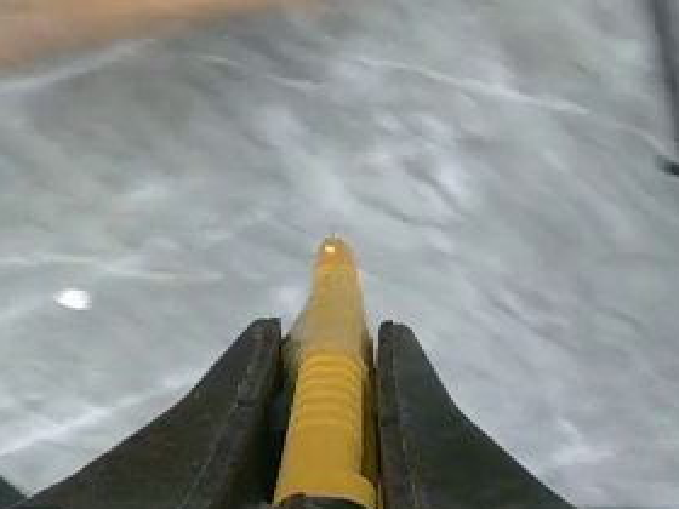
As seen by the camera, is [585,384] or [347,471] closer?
[347,471]

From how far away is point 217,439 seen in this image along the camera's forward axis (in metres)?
0.097

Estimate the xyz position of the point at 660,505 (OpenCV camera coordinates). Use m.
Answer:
(0.147, 0.115, 0.435)

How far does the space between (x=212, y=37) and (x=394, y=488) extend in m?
0.278

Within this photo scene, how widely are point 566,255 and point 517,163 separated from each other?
0.149ft

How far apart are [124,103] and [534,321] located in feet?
0.609

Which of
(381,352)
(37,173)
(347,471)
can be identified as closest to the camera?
(347,471)

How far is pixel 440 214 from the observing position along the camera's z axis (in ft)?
1.229

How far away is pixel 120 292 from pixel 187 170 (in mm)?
53

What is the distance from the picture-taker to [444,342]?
15.42 inches

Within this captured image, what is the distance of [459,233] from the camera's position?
1.241 ft

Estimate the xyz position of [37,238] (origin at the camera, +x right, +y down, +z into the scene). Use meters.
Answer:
(-0.111, -0.006, 0.352)

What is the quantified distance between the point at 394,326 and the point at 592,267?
26.7cm

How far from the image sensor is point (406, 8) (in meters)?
0.348

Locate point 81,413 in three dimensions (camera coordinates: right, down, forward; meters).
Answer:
(-0.100, 0.062, 0.375)

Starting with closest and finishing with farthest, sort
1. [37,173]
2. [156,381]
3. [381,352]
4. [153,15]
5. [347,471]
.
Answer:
[347,471], [381,352], [153,15], [37,173], [156,381]

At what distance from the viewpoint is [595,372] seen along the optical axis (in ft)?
1.338

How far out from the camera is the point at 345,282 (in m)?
0.164

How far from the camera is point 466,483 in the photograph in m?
0.085

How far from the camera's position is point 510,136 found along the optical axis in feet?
1.213

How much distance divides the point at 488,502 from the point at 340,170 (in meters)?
0.287

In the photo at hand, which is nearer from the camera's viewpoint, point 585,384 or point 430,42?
point 430,42
